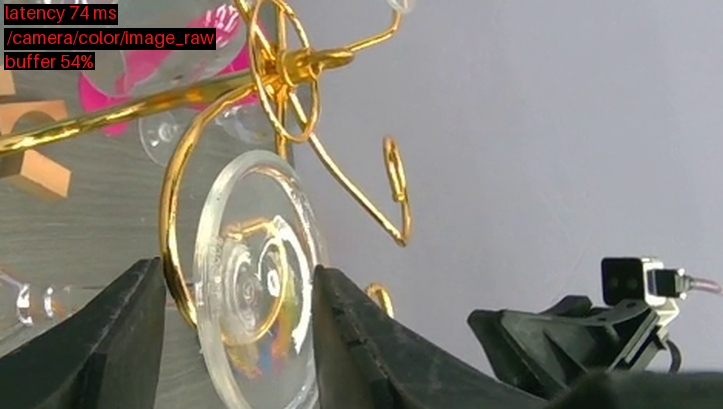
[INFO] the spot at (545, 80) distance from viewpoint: 92.3 centimetres
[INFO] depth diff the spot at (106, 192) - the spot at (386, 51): -39.9 centimetres
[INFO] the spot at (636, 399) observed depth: 3.6 centimetres
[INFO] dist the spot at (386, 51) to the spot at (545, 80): 22.4 centimetres
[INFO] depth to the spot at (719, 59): 86.0 centimetres
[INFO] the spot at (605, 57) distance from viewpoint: 90.0 centimetres
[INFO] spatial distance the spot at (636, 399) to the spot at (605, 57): 93.3 centimetres
